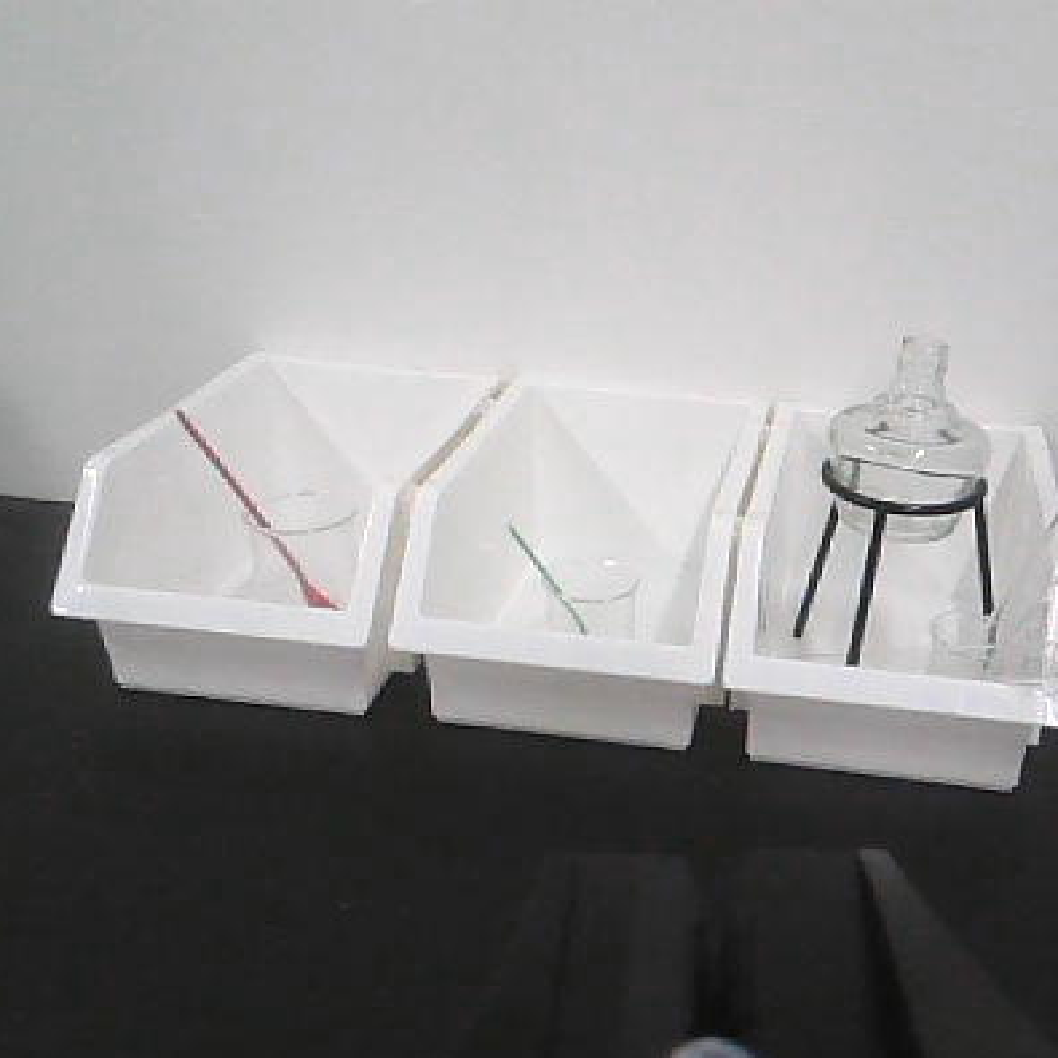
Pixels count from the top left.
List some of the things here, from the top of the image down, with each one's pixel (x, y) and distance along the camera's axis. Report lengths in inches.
- glass flask: [909, 443]; 24.1 in
- white plastic bin: [652, 483]; 30.9 in
- clear glass beaker: [304, 550]; 27.5 in
- white plastic bin: [162, 555]; 26.2 in

